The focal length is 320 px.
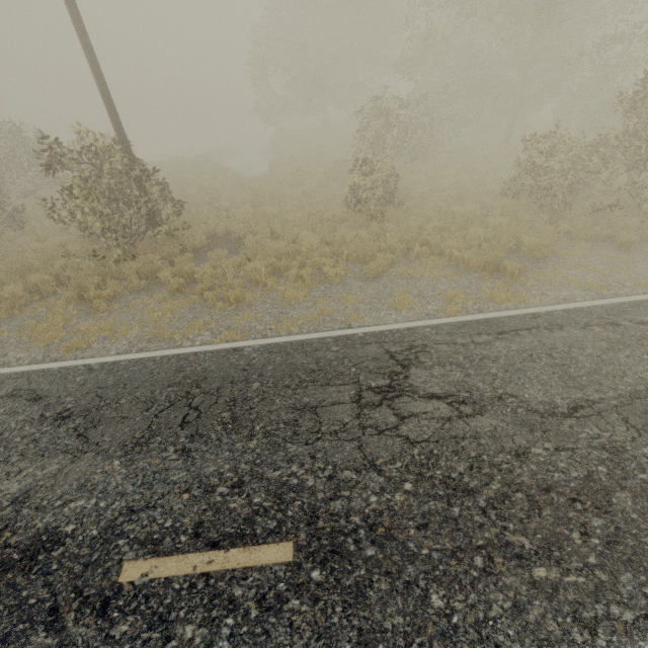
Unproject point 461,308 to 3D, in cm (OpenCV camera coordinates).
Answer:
(283, -32, 669)

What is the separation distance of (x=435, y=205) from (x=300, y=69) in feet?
65.8

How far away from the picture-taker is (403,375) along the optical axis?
5.22 meters

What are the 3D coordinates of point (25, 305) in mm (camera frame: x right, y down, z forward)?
(-7873, -495, 8555)

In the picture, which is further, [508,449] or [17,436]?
[17,436]

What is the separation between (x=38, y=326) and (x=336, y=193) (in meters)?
10.9

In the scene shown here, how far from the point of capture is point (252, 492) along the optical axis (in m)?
3.87

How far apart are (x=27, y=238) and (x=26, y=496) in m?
11.8

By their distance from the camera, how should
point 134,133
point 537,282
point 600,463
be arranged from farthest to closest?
point 134,133 → point 537,282 → point 600,463

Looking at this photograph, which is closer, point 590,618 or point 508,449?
point 590,618

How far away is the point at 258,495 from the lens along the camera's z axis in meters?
3.83

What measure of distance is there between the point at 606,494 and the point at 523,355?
2263mm

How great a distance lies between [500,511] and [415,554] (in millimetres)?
1051

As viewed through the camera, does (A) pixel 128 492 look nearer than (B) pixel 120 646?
No

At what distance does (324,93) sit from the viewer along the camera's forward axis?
86.2 ft

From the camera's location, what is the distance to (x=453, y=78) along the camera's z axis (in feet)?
65.1

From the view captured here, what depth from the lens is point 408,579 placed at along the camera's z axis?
308 centimetres

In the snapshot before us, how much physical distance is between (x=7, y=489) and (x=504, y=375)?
23.1 ft

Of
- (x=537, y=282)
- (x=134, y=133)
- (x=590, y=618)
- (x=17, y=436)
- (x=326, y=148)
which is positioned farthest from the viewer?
(x=134, y=133)

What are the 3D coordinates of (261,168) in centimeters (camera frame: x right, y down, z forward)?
(-404, -1010, 2105)

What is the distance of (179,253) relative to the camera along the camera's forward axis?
10.8 metres

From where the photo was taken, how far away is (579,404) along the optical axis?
448cm

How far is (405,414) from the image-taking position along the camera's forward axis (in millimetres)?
4578
